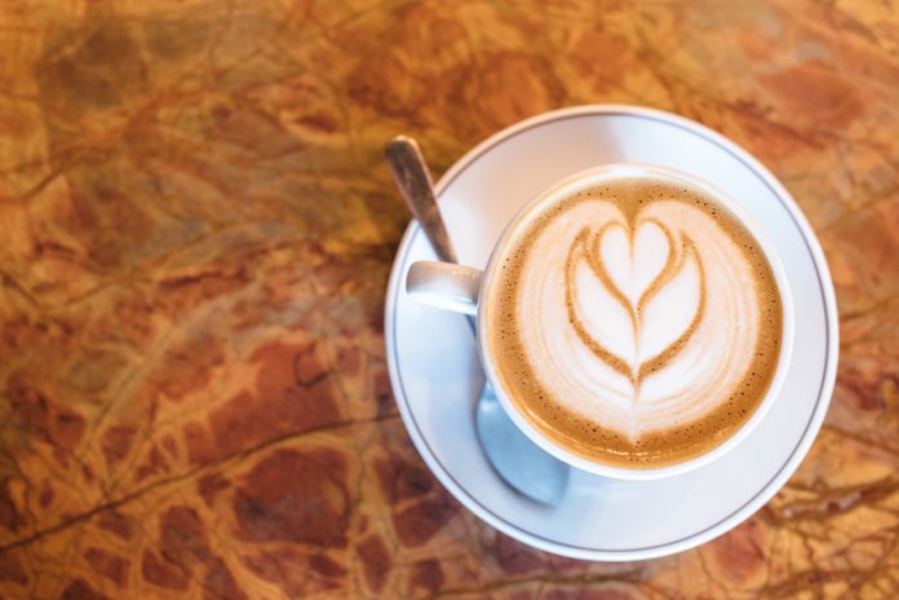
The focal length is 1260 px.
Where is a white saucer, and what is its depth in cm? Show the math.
Position in the image: (459, 378)
Opposite edges: (532, 122), (672, 552)
Span in pixels = √((672 − 532)² + (552 − 122)²) = 452 px
Physical span ≈ 15.4 cm
Depth = focal length × physical span / span in pixels = 1260 × 15.4 / 452 = 42.9 cm
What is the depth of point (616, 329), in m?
0.398
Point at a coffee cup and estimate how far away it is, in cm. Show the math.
Position in the image: (627, 321)
Opposite edges: (412, 267), (787, 362)
Span in pixels = √((787 − 412)² + (362 − 267)²) = 387 px
Physical span ≈ 12.2 cm
Depth = focal length × physical span / span in pixels = 1260 × 12.2 / 387 = 39.7 cm
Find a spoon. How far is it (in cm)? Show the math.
Position in the image: (487, 410)
Opposite edges: (397, 136), (544, 503)
Span in pixels = √((544 − 397)² + (503 − 136)²) = 395 px
Physical span ≈ 13.6 cm
Depth = focal length × physical span / span in pixels = 1260 × 13.6 / 395 = 43.4 cm
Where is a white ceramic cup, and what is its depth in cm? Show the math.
Position in the image: (479, 287)
Opposite edges: (413, 264), (785, 361)
Span in pixels = √((785 − 413)² + (361 − 264)²) = 384 px
Physical span ≈ 12.0 cm
Depth = focal length × physical span / span in pixels = 1260 × 12.0 / 384 = 39.4 cm
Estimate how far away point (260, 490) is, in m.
0.459
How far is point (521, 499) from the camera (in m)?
0.427
